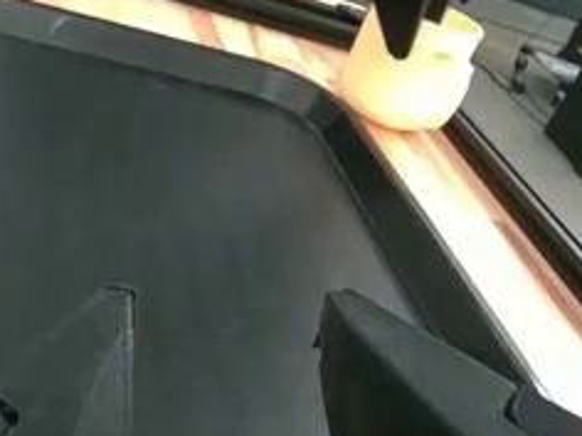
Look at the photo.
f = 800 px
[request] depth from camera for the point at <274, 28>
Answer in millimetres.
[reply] Approximately 768 millimetres
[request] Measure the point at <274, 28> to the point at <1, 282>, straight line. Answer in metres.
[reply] Approximately 0.506 metres
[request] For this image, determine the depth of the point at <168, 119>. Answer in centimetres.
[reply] Approximately 50.8 centimetres
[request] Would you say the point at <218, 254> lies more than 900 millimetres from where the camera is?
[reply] No
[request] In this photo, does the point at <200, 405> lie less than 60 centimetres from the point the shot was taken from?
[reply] Yes
